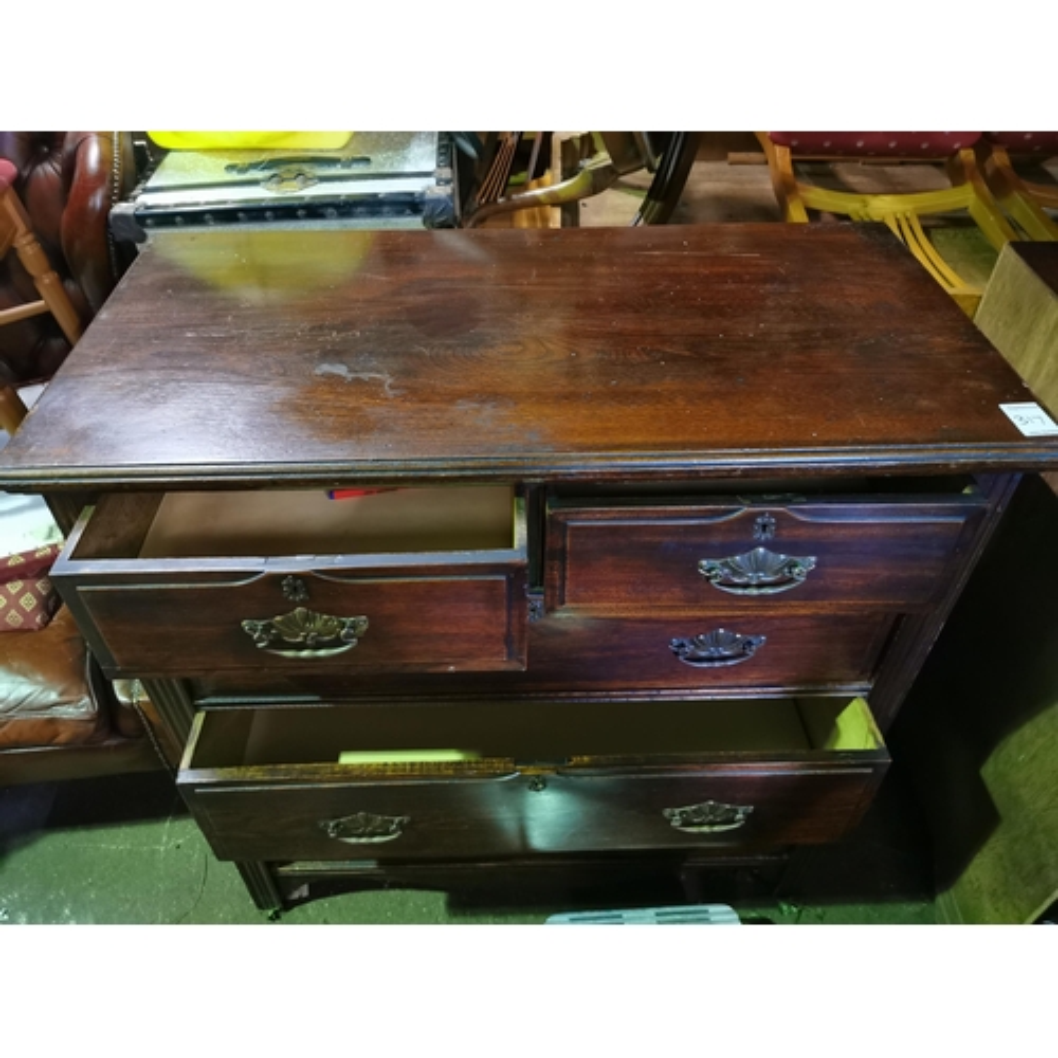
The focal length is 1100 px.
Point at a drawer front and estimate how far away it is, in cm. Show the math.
Position in the image: (538, 815)
Edges: (202, 822), (868, 803)
Apparent size = √((868 - 202)² + (822 - 803)²) = 666 px
Actual size ≈ 91.2 cm
Depth = focal length · actual size / apparent size = 1100 · 91.2 / 666 = 150.6 cm
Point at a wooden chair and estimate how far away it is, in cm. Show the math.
Position in the image: (900, 202)
Edges: (758, 138), (1016, 235)
Apparent size = √((1016 - 758)² + (235 - 138)²) = 276 px
Actual size ≈ 54.6 cm
Depth = focal length · actual size / apparent size = 1100 · 54.6 / 276 = 217.6 cm
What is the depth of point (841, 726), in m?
1.551
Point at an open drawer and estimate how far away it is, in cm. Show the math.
Position in the image: (527, 775)
Edges: (178, 781), (883, 769)
Apparent size = √((883 - 178)² + (781 - 769)²) = 705 px
Actual size ≈ 97.3 cm
Depth = focal length · actual size / apparent size = 1100 · 97.3 / 705 = 151.8 cm
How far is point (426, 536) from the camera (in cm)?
139.9
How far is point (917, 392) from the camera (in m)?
1.290
